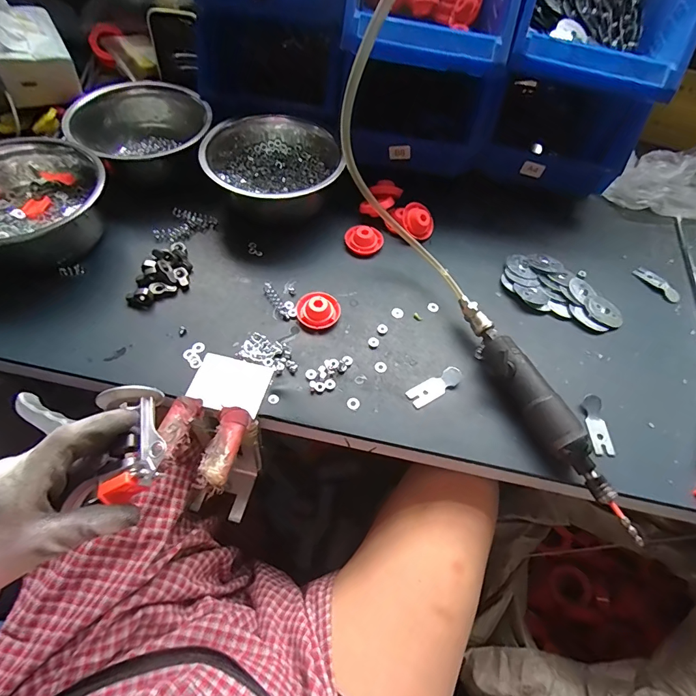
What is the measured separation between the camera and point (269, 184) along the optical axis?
1.865 ft

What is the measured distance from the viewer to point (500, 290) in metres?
0.511

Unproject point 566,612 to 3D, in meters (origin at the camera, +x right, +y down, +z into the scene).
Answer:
(0.337, 0.408, 0.614)

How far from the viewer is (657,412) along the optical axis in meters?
0.432

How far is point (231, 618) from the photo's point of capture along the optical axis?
39.0 centimetres

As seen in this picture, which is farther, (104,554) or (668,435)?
(668,435)

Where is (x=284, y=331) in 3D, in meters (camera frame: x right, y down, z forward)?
(-0.072, -0.019, 0.454)

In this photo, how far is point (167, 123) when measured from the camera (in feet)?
1.871

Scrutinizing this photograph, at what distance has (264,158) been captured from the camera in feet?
1.872

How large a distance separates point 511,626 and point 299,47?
2.946 feet

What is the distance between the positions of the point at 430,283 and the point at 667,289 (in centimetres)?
32.1

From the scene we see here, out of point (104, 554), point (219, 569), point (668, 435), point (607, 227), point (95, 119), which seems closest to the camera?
point (104, 554)

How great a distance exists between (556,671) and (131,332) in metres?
0.665

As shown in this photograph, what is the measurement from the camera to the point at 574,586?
64.7 centimetres

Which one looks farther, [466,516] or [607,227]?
[607,227]

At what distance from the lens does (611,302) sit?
20.12 inches

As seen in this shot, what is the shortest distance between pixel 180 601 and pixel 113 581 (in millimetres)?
70

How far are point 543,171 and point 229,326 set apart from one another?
1.570 feet

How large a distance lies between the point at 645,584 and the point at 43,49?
109.2 centimetres

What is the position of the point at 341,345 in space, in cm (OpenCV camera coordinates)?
(-0.8, -0.3, 44.9)

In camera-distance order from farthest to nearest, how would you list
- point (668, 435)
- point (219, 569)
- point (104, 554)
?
point (219, 569) > point (668, 435) > point (104, 554)

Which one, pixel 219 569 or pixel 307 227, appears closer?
pixel 219 569

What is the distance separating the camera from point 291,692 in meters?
0.345
